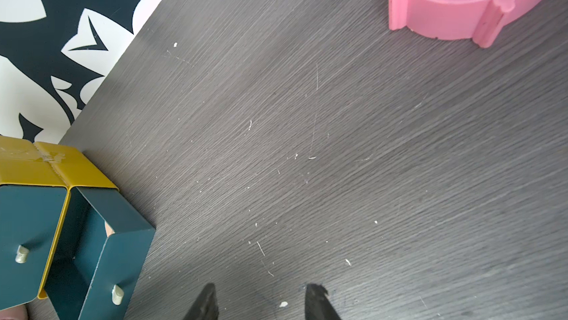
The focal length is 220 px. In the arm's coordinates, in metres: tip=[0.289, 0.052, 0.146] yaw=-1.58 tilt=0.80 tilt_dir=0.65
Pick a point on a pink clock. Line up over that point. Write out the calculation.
Pink clock: at (451, 2)
Going straight down, the gripper lands at: (346, 244)
Error right in the picture ~ 0.085 m
Error up in the picture ~ 0.165 m
Picture right, in the arm's axes = (cos(yaw), sin(yaw)) = (cos(-1.58), sin(-1.58)) = (-0.009, -1.000)
Picture up, in the arm's axes = (-sin(yaw), cos(yaw)) = (1.000, -0.009)
Move = error right * picture right + error up * picture up = 0.085 * (-0.009, -1.000) + 0.165 * (1.000, -0.009) = (0.164, -0.086) m
Target = tip + move = (0.289, 0.052) + (0.164, -0.086) = (0.453, -0.034) m
Length of the move = sqrt(0.164**2 + (-0.086)**2) = 0.185 m
Lined up before the move (within 0.02 m)? 0.185 >= 0.02, so no
